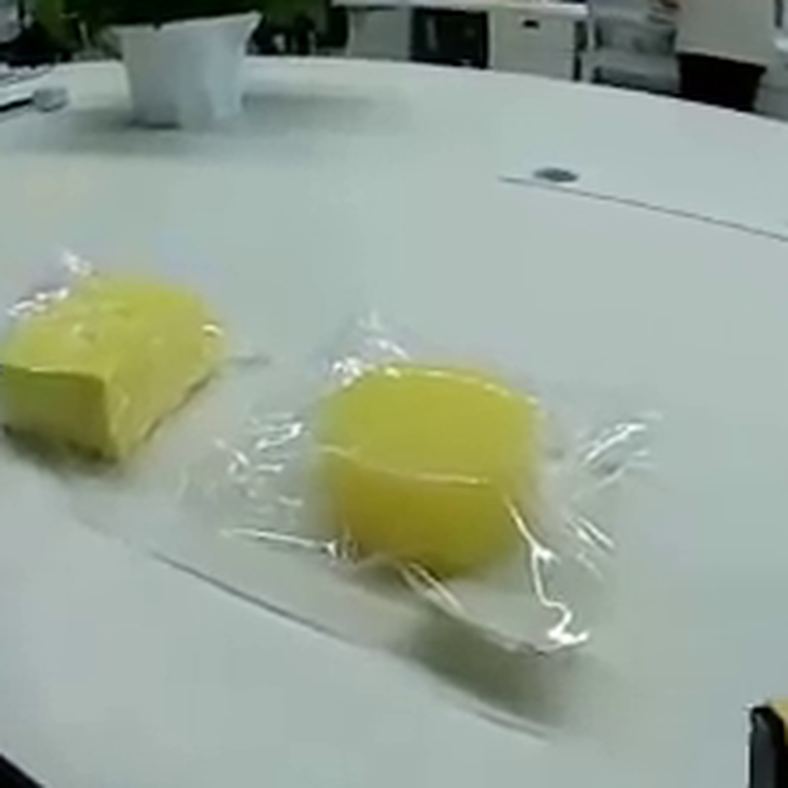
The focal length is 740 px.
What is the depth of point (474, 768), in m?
0.181
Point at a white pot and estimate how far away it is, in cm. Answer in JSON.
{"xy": [183, 68], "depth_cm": 75.6}
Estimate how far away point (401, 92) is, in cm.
94.6
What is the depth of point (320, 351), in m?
0.368
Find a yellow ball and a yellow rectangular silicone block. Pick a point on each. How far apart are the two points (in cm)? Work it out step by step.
Yellow ball: pixel (425, 446), depth ≈ 23.9 cm
Yellow rectangular silicone block: pixel (106, 358), depth ≈ 29.5 cm
Difference in the image plane ≈ 12.6 cm
Depth difference = 29.5 - 23.9 = 5.6 cm
Total distance = √(difference in the image plane² + depth difference²) = √(12.6² + 5.6²) = 13.8 cm
